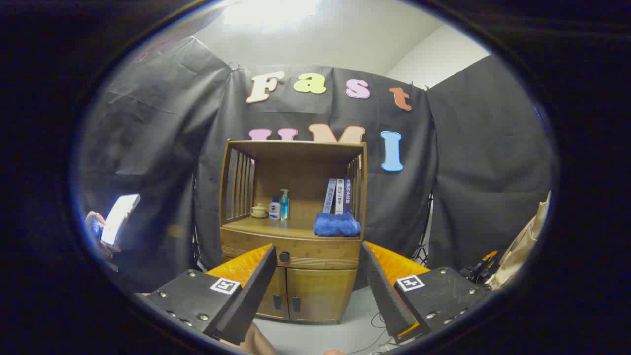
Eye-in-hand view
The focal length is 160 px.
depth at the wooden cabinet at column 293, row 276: 51.3 cm
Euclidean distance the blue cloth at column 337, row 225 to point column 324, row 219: 7.3 cm
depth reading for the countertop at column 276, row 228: 64.4 cm
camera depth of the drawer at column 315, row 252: 52.3 cm
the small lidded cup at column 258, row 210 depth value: 79.4 cm
